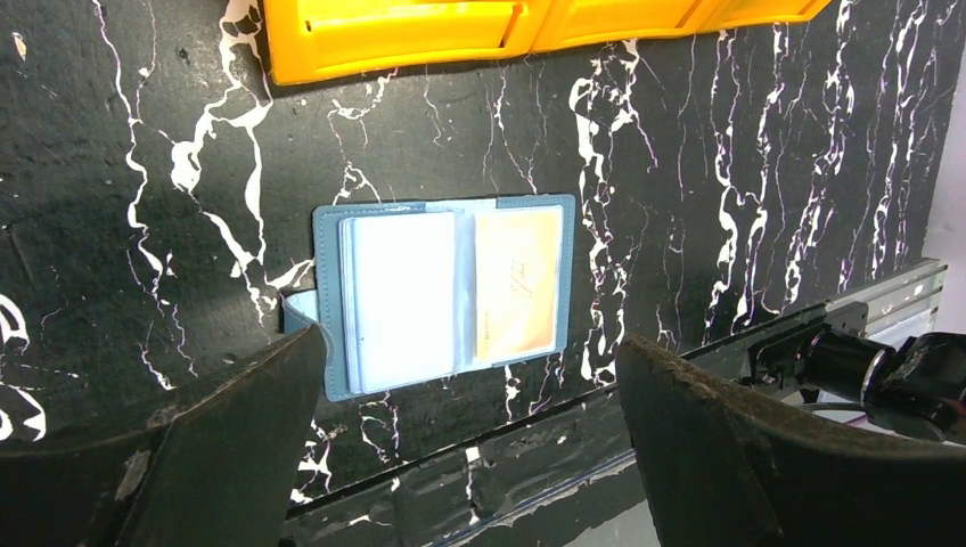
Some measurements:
Of the wallet and the tan card, the more compact one in real life is the tan card.
the location of the wallet located at column 438, row 302 relative to the tan card located at column 517, row 234, in camera left/right, up/down, forward/back: 1.8 inches to the left, 1.5 inches down and 0.7 inches back
